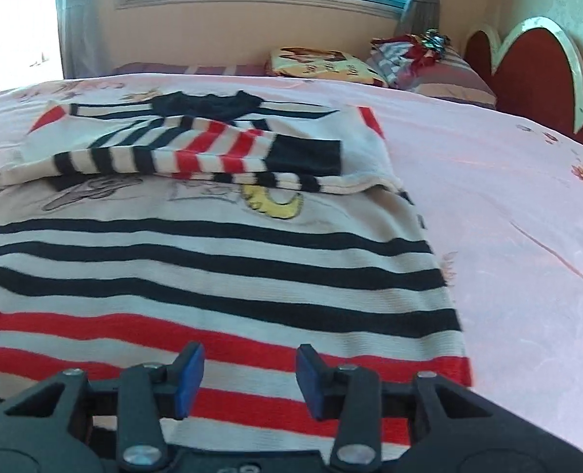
(1) Report the depth value at the surface at column 30, row 151. No need to be exact.
Solution: 325 millimetres.
(2) How much extra distance from the camera does the surface at column 67, row 65 have compared with the surface at column 248, row 202? No need to be exact.
Solution: 1333 millimetres.
(3) Find out if the surface at column 289, row 56 is farther than 4000 millimetres from the camera
Solution: No.
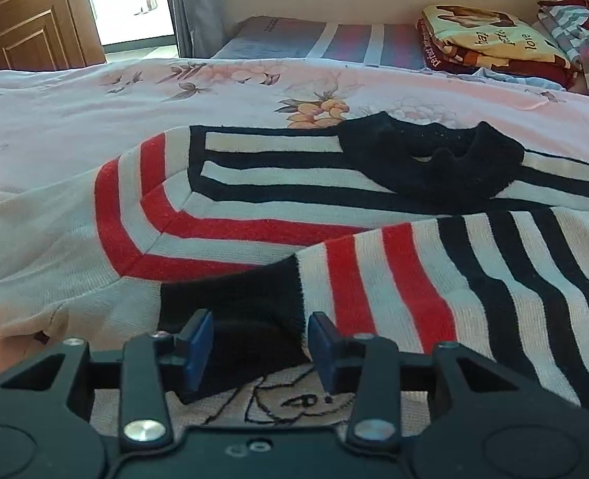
(4) Report the depth value at the surface at column 272, row 263. No need to be exact.
Solution: 204 millimetres.
(5) How much extra distance from the camera does the surface at column 461, row 158 have compared with the surface at column 468, row 233? No need to be exact.
Solution: 57 millimetres.
(6) Find out if the surface at column 323, row 155 is farther than 100 millimetres from the camera
Solution: Yes.
